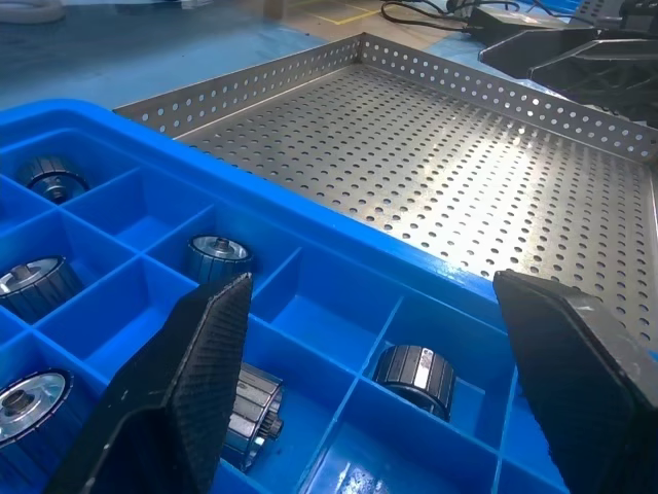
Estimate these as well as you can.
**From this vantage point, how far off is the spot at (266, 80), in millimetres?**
419 millimetres.

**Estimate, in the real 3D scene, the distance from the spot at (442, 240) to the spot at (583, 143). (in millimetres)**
roughly 321 millimetres

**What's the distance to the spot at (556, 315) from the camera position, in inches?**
3.0 inches.

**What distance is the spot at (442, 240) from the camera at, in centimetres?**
Approximately 30.1 centimetres.

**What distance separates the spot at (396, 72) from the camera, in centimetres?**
Looks like 57.3 centimetres.

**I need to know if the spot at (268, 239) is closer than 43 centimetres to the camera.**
yes

